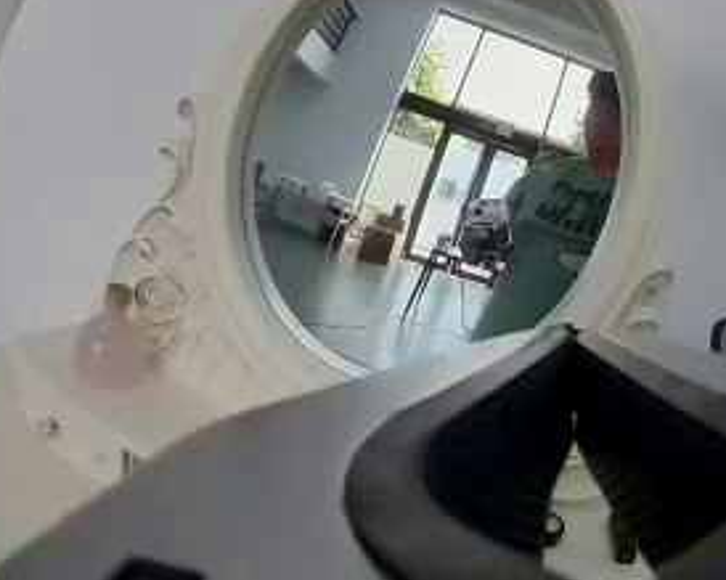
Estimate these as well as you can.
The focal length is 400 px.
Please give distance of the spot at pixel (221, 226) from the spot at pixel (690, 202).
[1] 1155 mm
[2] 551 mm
2

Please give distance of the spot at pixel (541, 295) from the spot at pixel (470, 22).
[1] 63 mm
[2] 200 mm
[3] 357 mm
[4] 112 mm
3

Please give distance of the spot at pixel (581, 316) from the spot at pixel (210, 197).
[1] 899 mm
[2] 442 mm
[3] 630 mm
2

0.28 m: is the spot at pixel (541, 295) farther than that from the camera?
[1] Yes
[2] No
1

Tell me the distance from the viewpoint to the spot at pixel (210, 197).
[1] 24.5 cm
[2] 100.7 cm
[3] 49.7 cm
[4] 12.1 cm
3

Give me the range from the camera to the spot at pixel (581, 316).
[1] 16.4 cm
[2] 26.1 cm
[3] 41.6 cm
3

